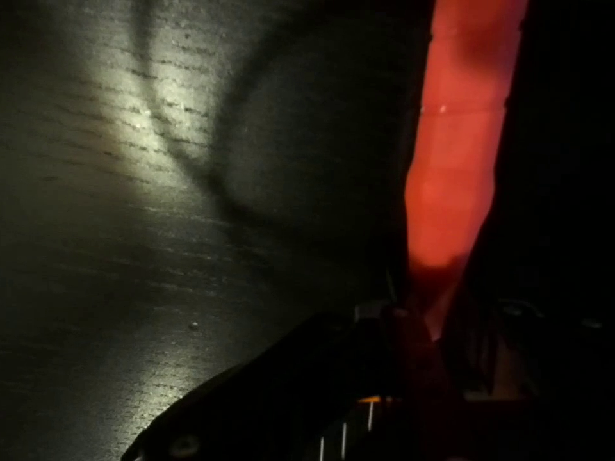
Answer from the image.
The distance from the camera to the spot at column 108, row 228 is 0.183 m.
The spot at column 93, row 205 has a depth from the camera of 0.180 m.
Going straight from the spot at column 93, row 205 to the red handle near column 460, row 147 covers 0.132 m.
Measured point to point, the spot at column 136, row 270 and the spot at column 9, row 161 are 0.058 m apart.
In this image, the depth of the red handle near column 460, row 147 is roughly 0.142 m.
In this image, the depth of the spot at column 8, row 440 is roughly 0.221 m.
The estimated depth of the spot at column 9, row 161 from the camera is 0.178 m.
